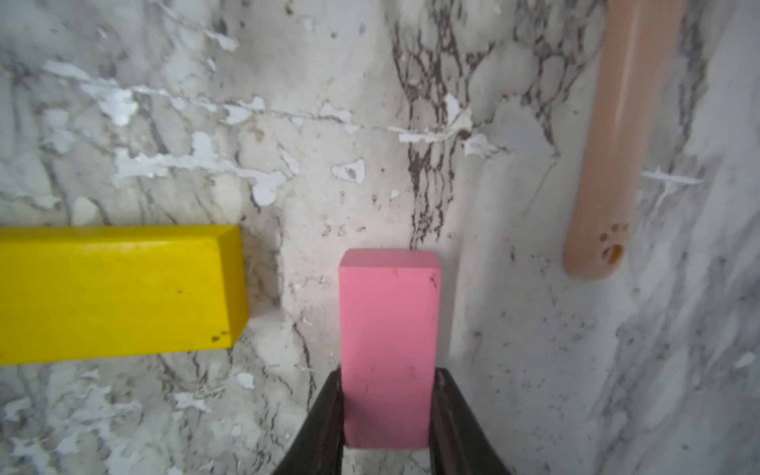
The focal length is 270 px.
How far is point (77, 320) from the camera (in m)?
0.07
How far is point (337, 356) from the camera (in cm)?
9.6
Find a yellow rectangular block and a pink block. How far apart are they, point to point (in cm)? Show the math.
Yellow rectangular block: at (104, 291), depth ~ 6.4 cm
Pink block: at (389, 281), depth ~ 7.6 cm
Difference across the image ~ 6.9 cm
Depth difference = 7.6 - 6.4 = 1.2 cm
Straight-line distance = sqrt(difference across the image**2 + depth difference**2) = sqrt(6.9**2 + 1.2**2) = 7.0 cm
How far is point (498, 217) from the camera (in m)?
0.09
